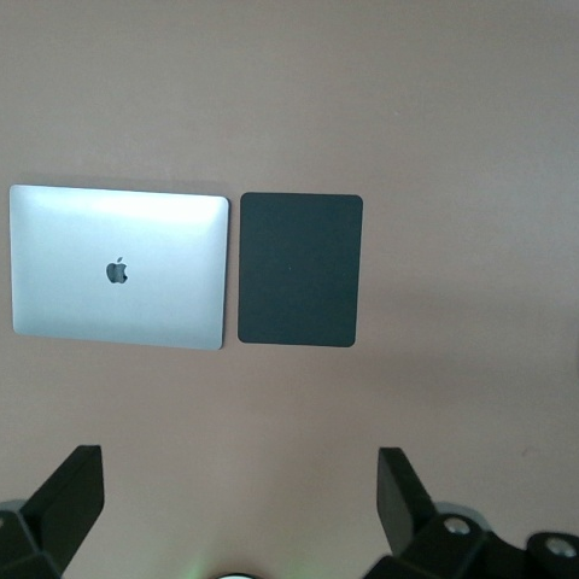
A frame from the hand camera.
Give your best guess for how wide the silver laptop is.
=> 20.9 cm
What's the depth to the silver laptop?
=> 64.7 cm
Determine the length of the silver laptop.
=> 30.6 cm
